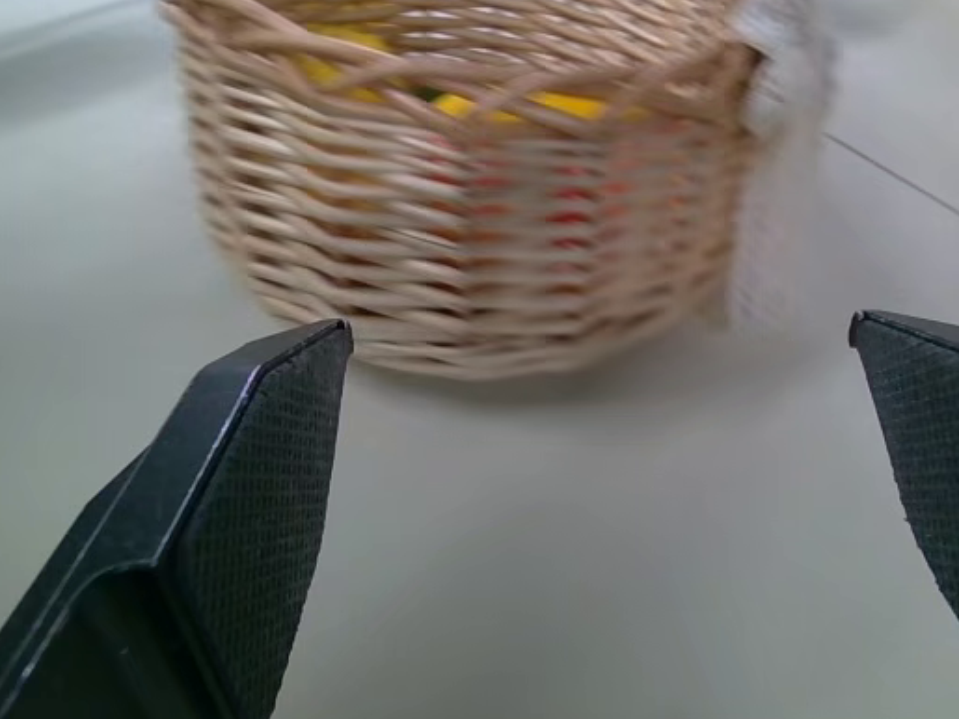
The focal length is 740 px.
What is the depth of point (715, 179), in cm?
19.5
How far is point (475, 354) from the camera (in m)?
0.203
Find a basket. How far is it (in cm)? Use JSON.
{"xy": [555, 218], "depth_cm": 18.3}
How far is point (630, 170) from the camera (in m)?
0.178
